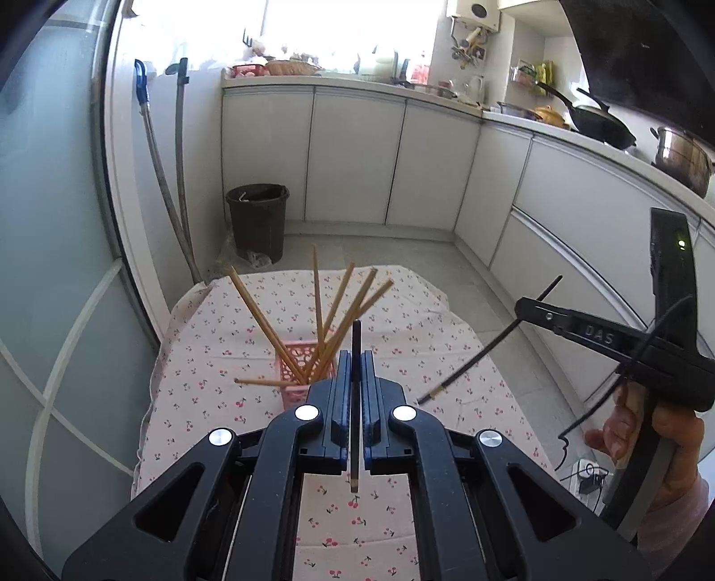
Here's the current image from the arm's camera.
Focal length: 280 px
Is the distance from the camera to the pink basket at pixel <296, 362> smaller than the distance from the camera to the point at <311, 207>? Answer yes or no.
Yes

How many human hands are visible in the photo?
There is one human hand visible.

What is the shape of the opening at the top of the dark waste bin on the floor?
It is round.

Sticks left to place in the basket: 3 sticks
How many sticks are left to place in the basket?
3 sticks

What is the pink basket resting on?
A floral-patterned cloth.

